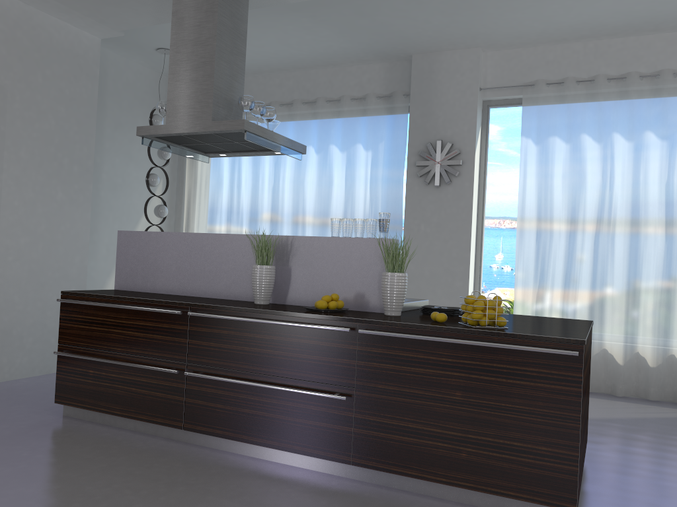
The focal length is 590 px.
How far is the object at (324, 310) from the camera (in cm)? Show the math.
Edges: (304, 308), (347, 310)
Physical span ≈ 24.9 cm
Span in the image = √((347 − 304)² + (310 − 308)²) = 43 px
Distance from the camera = focal length × physical span / span in the image = 590 × 24.9 / 43 = 341.7 cm
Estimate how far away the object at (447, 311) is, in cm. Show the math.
Edges: (421, 312), (461, 313)
Physical span ≈ 24.6 cm
Span in the image = √((461 − 421)² + (313 − 312)²) = 40 px
Distance from the camera = focal length × physical span / span in the image = 590 × 24.6 / 40 = 362.9 cm
